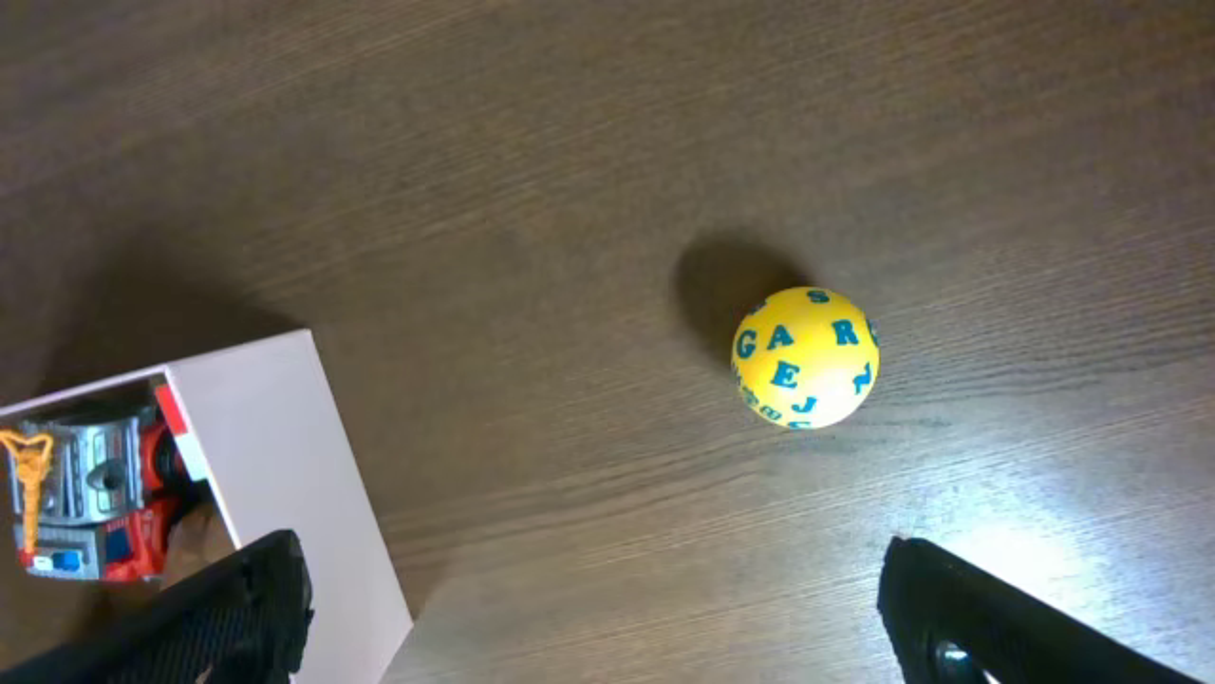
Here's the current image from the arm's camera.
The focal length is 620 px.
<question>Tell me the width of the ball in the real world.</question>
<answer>62 millimetres</answer>
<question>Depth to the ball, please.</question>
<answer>261 millimetres</answer>
